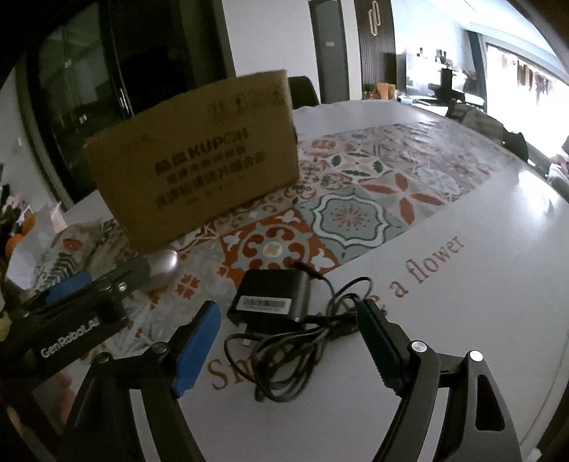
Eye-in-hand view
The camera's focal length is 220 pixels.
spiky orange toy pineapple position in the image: not in view
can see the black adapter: yes
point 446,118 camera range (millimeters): 541
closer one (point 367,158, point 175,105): point 175,105
